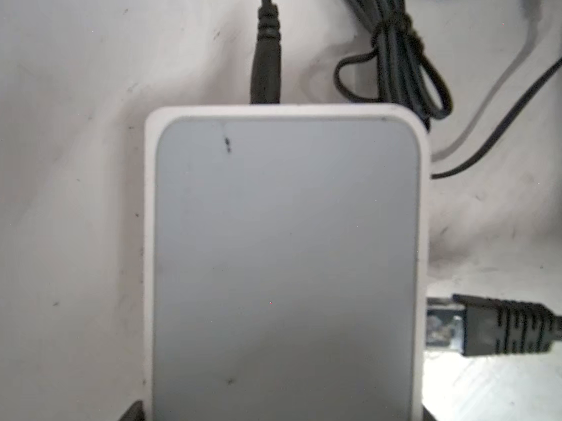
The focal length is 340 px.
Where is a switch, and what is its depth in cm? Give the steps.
Position in the image: (284, 294)
Opposite edges: (144, 317), (425, 317)
Apparent span = 425 - 144 = 281 px
Actual span ≈ 6.9 cm
Depth = focal length × actual span / apparent span = 340 × 6.9 / 281 = 8.3 cm
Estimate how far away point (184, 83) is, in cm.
11.6
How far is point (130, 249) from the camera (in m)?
0.12
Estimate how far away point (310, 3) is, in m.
0.12
